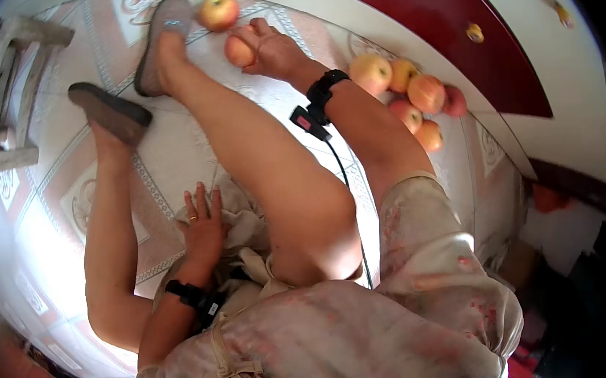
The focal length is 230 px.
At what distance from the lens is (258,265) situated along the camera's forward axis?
0.393 meters

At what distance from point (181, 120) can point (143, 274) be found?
1.365ft

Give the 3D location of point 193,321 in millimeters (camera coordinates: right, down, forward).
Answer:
(-171, 215, 285)

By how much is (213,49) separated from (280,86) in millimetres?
171

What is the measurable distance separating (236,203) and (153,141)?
0.237 metres

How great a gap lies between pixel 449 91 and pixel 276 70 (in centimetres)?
47.1

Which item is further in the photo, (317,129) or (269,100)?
(269,100)

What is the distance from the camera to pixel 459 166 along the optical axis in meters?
0.631

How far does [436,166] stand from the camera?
592 millimetres

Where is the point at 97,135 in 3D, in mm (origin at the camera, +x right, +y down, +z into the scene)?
(-387, -106, 287)

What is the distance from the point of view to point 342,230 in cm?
26.9

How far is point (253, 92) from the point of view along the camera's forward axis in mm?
439

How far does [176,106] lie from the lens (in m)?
0.406

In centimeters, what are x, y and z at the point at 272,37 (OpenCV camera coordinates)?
(-4.7, -25.5, 31.6)

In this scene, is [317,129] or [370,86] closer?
[317,129]

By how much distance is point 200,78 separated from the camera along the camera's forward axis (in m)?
0.294

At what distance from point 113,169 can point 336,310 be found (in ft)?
1.394

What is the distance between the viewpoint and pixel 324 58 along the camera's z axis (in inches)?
17.57

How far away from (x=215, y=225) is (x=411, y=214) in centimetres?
36.3

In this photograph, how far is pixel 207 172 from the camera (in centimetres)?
45.4
